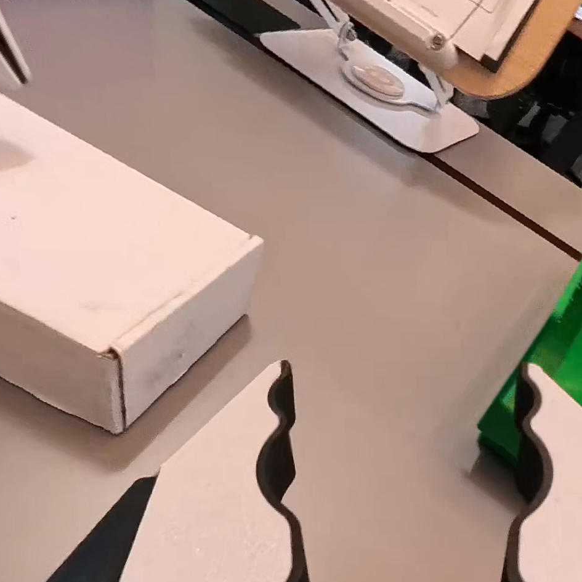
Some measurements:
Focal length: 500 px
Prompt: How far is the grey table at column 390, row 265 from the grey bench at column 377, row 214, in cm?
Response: 6.6 cm

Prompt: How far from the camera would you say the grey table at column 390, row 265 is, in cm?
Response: 38.3 cm

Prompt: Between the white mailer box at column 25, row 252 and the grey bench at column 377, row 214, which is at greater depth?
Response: The grey bench

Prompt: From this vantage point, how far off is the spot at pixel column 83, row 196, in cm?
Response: 27.2 cm

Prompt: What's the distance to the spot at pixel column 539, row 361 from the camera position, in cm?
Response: 33.1 cm

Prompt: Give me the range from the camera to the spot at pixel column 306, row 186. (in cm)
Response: 43.7 cm

